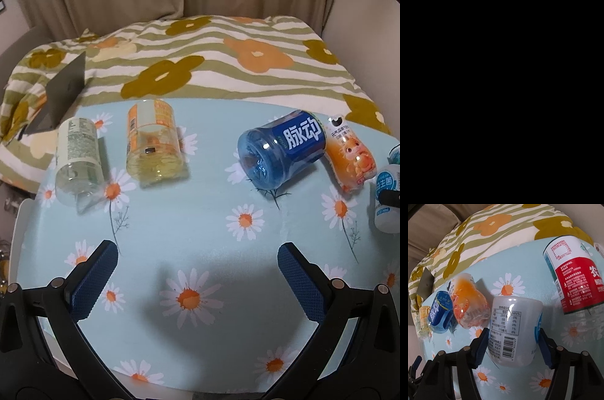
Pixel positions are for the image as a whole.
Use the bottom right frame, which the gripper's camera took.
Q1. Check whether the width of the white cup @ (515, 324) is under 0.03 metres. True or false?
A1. false

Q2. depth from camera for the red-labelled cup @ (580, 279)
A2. around 6.9 centimetres

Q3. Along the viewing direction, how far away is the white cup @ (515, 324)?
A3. around 8.2 centimetres

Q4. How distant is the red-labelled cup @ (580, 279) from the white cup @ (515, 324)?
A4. around 7.7 centimetres

